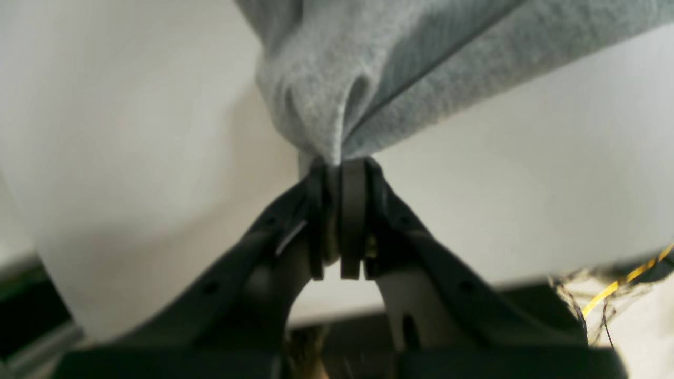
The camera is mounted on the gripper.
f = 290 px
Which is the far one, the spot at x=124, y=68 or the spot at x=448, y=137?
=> The spot at x=124, y=68.
